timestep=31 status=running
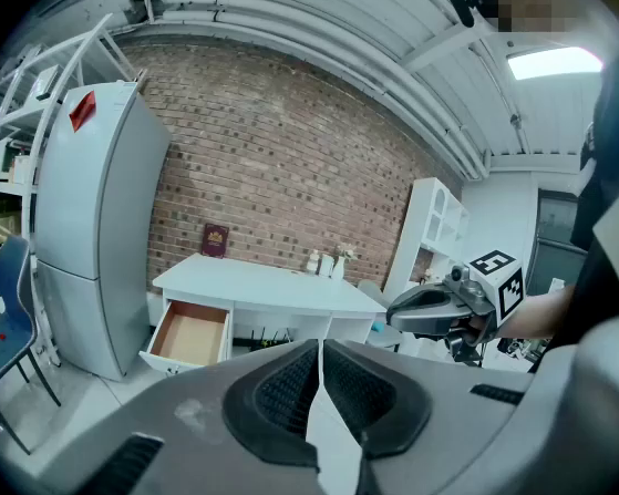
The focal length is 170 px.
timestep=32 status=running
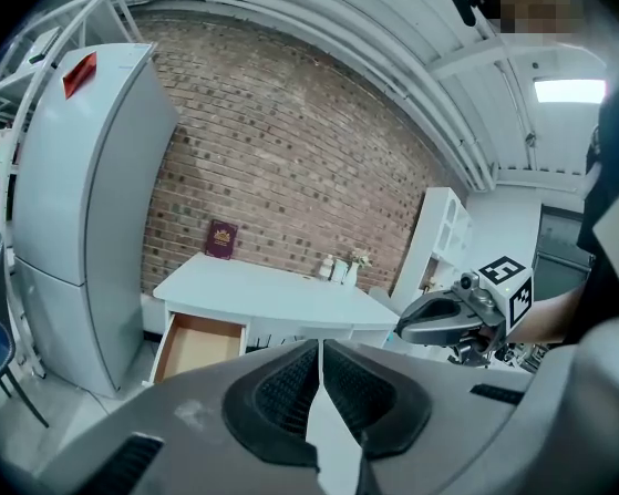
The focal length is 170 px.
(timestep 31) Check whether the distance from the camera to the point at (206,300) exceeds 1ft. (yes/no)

Yes.

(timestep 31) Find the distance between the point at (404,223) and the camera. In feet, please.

5.2

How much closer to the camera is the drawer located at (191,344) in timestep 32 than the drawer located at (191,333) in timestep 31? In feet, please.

0.3

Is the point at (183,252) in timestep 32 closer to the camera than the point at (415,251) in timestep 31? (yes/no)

Yes.

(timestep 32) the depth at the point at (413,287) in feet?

4.6

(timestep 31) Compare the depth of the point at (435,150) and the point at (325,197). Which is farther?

point at (435,150)

